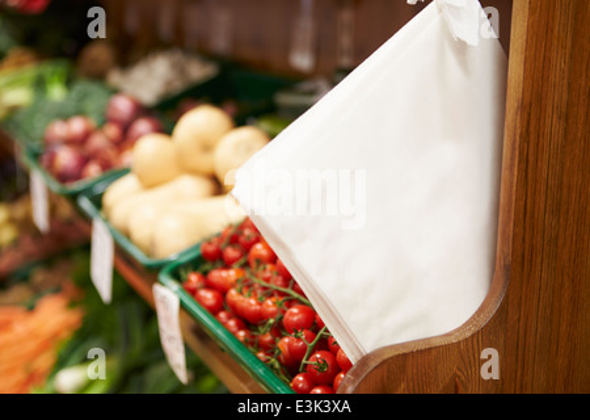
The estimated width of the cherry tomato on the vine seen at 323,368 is 0.035 meters.
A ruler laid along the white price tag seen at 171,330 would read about 0.137 meters.
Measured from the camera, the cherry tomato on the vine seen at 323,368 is 1.021 meters away.
